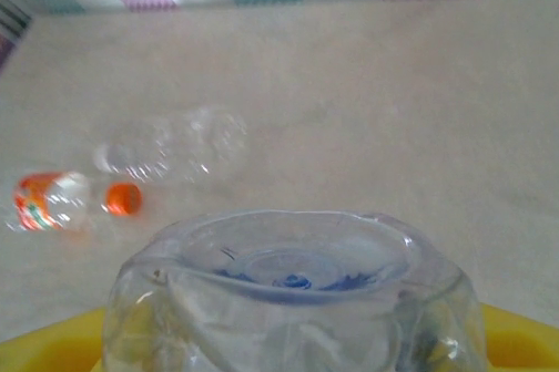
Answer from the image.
Which is narrower in reality: the bottle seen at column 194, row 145 or the orange cap seen at column 123, row 199? Answer: The orange cap.
To get the bottle to the horizontal middle of the wrist-camera image, which way does it need to be moved sideways? Answer: Right.
hey, quick one: which side does the orange cap seen at column 123, row 199 need to scoot toward to be centred horizontally in the picture? Answer: Right.
